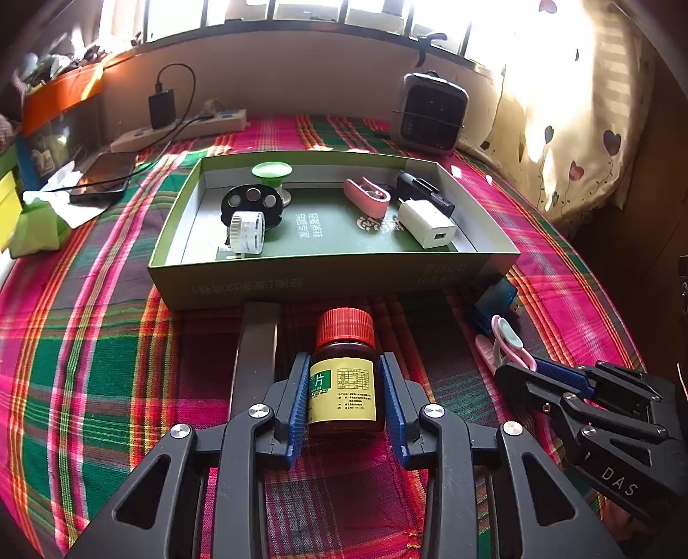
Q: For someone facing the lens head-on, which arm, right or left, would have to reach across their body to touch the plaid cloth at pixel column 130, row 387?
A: left
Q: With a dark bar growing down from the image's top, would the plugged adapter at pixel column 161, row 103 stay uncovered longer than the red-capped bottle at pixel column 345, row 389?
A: no
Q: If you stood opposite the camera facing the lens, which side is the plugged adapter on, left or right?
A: right
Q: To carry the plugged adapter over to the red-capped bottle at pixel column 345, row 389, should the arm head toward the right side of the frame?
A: yes
